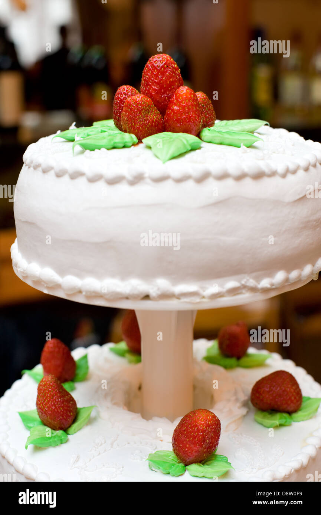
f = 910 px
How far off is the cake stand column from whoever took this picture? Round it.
75 centimetres
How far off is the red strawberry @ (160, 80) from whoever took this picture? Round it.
68 centimetres
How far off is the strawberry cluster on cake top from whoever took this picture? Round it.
69 centimetres
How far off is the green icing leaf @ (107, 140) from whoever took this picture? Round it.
66 centimetres
